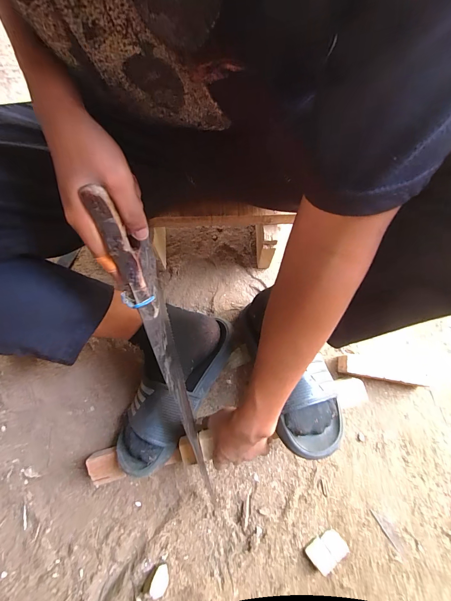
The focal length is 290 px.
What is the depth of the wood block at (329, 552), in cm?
46.4
